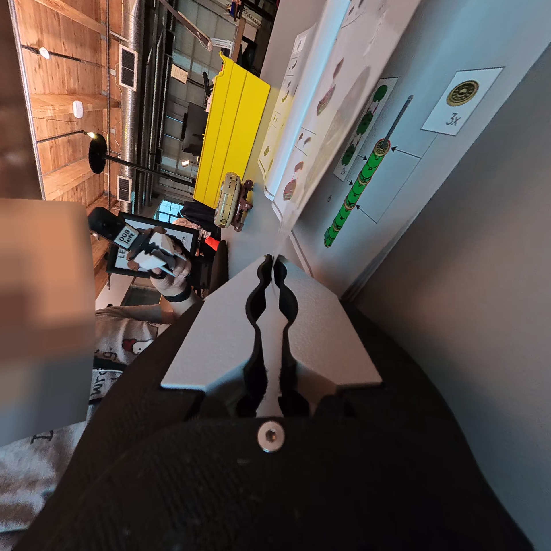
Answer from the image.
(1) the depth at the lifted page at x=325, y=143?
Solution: Approximately 17 cm
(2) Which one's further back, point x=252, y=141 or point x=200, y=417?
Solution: Point x=252, y=141
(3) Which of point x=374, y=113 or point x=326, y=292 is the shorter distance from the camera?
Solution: Point x=326, y=292
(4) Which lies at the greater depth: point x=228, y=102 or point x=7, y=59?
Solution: Point x=7, y=59
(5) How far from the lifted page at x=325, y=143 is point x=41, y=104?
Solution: Approximately 523 cm
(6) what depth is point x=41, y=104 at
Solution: Approximately 334 cm
